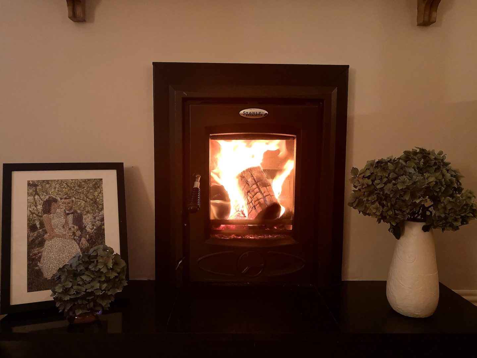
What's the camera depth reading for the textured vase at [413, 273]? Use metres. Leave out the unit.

1.09

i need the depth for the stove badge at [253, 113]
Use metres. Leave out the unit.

1.25

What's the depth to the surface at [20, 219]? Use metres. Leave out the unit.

1.14

